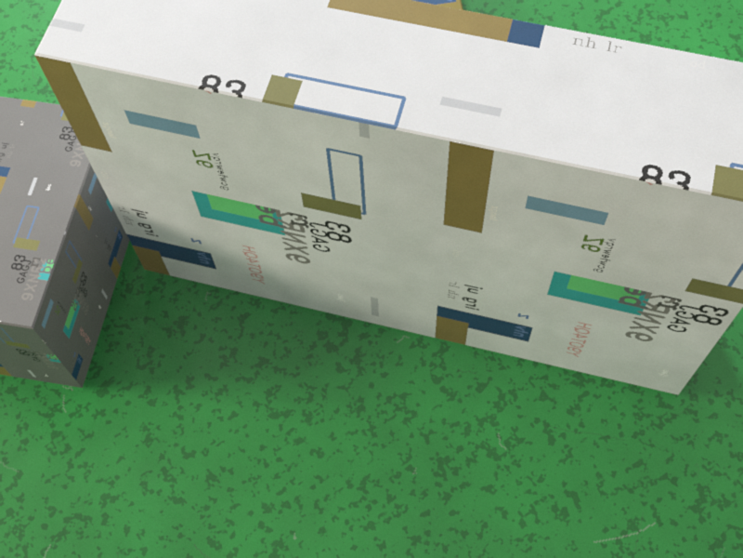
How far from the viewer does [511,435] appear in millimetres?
510

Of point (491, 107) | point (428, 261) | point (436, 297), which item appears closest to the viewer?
point (491, 107)

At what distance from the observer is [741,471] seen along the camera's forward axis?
0.498 m

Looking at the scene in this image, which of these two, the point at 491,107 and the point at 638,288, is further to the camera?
the point at 638,288

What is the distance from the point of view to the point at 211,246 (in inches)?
19.90

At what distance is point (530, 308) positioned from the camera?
18.57 inches

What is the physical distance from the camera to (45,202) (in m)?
0.484

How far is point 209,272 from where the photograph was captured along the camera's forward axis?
53.6 centimetres

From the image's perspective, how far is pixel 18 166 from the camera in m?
0.494

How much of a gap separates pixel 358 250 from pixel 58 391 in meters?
0.183

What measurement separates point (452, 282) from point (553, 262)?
0.058 meters

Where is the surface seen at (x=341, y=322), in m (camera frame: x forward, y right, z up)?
(0.540, -0.016, -0.023)

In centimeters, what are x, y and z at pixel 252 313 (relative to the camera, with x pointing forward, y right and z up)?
(54.3, -6.4, -1.9)

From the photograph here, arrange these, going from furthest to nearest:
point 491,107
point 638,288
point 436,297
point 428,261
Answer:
1. point 436,297
2. point 428,261
3. point 638,288
4. point 491,107

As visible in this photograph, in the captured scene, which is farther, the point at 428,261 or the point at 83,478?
the point at 83,478

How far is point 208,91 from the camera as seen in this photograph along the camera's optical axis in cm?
38.0

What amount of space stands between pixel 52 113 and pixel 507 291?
0.798 ft

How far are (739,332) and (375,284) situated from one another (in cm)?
19.7

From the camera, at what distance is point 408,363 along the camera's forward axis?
0.528 metres

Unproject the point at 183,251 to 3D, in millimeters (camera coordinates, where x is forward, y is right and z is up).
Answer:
(520, -97, 14)

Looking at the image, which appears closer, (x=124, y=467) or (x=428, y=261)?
(x=428, y=261)

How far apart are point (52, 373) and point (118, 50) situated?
0.195 metres

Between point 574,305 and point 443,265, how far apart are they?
0.062 metres
